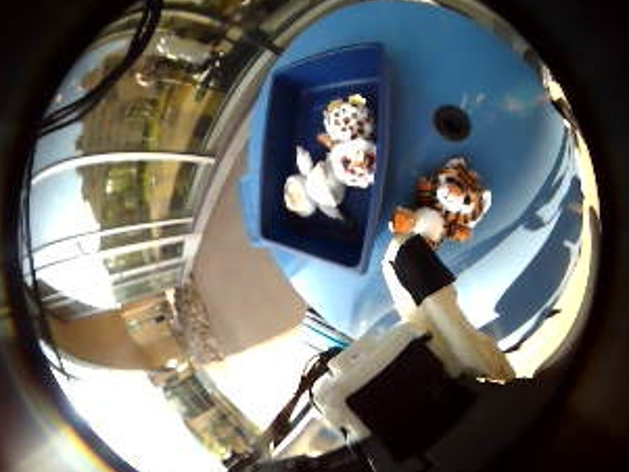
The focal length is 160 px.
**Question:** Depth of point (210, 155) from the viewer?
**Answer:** 1.40 meters.

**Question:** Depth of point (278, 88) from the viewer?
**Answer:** 0.26 meters.

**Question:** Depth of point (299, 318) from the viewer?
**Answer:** 1.53 meters.

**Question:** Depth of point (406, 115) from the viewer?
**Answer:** 0.23 meters.

